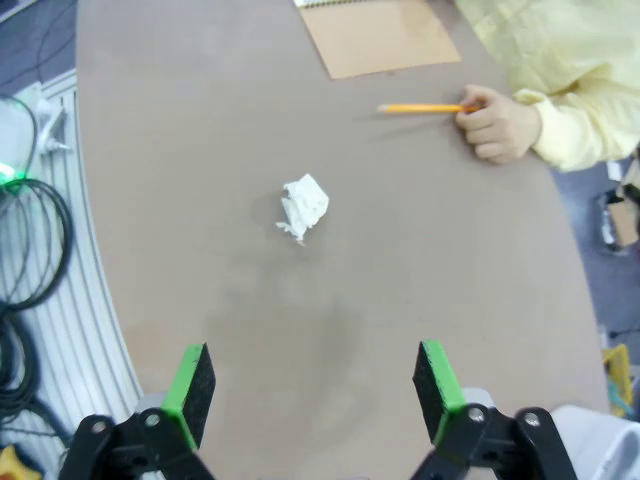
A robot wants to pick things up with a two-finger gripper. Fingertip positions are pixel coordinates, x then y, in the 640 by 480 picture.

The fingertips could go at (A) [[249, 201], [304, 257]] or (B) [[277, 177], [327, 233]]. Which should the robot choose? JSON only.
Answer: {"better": "B", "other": "slips"}

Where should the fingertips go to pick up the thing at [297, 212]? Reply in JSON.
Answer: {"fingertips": [[278, 181], [324, 232]]}

